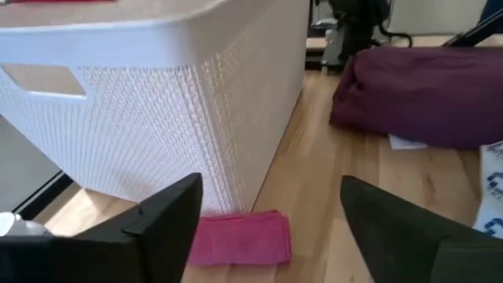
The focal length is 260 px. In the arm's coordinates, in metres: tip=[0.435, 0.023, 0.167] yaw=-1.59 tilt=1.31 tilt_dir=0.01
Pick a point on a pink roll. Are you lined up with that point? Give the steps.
Pink roll: pixel (239, 235)
Spot straight below the gripper: below the image
Offset right in the image ~ -0.039 m
Offset up in the image ~ 0.067 m
Image right, in the arm's axes = (cos(yaw), sin(yaw)) = (cos(-1.59), sin(-1.59)) = (-0.019, -1.000)
Image up, in the arm's axes = (-sin(yaw), cos(yaw)) = (1.000, -0.019)
Move = offset right * image right + offset up * image up = -0.039 * (-0.019, -1.000) + 0.067 * (1.000, -0.019) = (0.068, 0.038) m
New position = tip + move = (0.435, 0.023) + (0.068, 0.038) = (0.503, 0.061) m
Length of the move = sqrt(0.068**2 + 0.038**2) = 0.078 m
Lined up (within 0.02 m)? 0.078 >= 0.02, so no
